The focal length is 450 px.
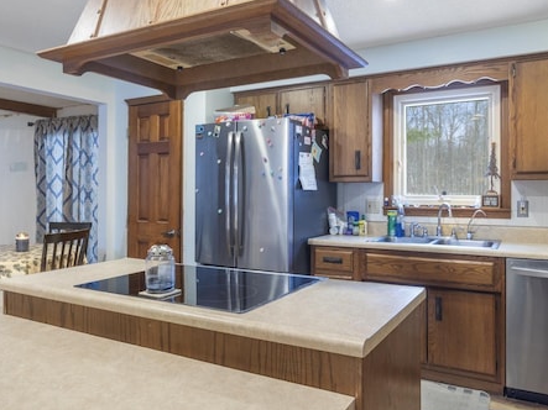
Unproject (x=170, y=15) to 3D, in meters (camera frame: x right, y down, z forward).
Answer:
(-0.32, -0.59, 1.40)

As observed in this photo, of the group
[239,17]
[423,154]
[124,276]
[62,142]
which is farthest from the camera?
[62,142]

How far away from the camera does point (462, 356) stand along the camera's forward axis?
109 inches

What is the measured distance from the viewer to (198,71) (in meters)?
1.96

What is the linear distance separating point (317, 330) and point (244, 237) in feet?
7.23

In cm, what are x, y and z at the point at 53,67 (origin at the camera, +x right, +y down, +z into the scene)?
(-182, -115, 376)

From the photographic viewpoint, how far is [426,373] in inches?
115

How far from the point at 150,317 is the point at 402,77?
2.65 meters

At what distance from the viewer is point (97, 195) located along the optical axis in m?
5.06

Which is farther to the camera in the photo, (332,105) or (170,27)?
(332,105)

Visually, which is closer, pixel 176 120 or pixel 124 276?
pixel 124 276

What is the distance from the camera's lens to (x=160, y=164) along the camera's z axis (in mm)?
4027

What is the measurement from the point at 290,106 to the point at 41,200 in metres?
3.57

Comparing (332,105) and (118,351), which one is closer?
(118,351)

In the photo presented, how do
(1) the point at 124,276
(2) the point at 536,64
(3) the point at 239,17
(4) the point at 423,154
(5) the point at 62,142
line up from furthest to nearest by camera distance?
(5) the point at 62,142 > (4) the point at 423,154 > (2) the point at 536,64 > (1) the point at 124,276 > (3) the point at 239,17

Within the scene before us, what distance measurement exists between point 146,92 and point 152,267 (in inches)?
116

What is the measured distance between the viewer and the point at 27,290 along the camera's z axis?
1.62m

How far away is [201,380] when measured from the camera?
3.60ft

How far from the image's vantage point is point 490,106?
10.5 feet

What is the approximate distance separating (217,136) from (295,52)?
5.96 ft

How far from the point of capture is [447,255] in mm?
2771

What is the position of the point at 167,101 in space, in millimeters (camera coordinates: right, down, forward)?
(-930, -908, 3950)

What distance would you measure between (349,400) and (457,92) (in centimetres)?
288
